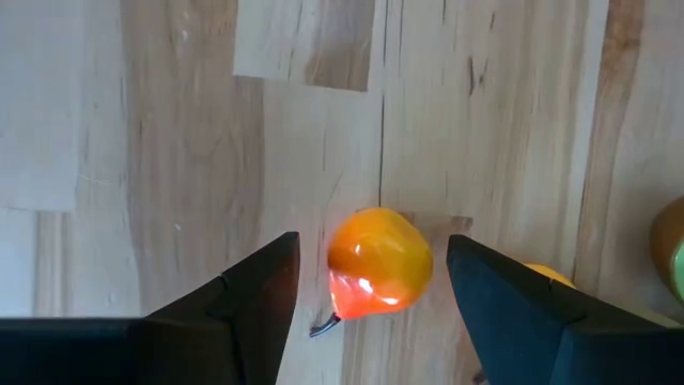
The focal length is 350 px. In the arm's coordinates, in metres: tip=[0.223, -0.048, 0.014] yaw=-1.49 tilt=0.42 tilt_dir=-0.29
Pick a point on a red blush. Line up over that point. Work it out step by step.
Red blush: pixel (378, 263)
Spot straight below the gripper: (376, 255)
Error right in the image ≈ -0.003 m
Error up in the image ≈ -0.001 m
Image right, in the arm's axes = (cos(yaw), sin(yaw)) = (cos(-1.49), sin(-1.49)) = (0.081, -0.997)
Image up, in the arm's axes = (-sin(yaw), cos(yaw)) = (0.997, 0.081)
Move = error right * image right + error up * image up = -0.003 * (0.081, -0.997) + (-0.001) * (0.997, 0.081) = (-0.001, 0.003) m
New position = tip + move = (0.223, -0.048) + (-0.001, 0.003) = (0.222, -0.045) m
Distance to move = sqrt((-0.001)^2 + 0.003^2) = 0.003 m
Already lined up (within 0.02 m)? 0.003 < 0.02, so yes
